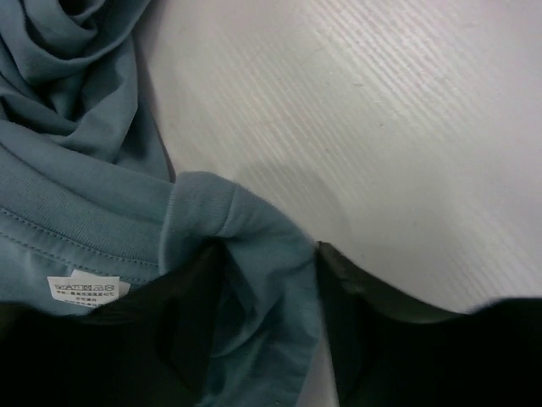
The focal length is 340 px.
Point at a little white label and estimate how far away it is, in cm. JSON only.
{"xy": [87, 292], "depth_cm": 13.8}
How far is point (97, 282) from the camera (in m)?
0.138
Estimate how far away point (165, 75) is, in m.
0.175
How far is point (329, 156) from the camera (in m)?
0.148
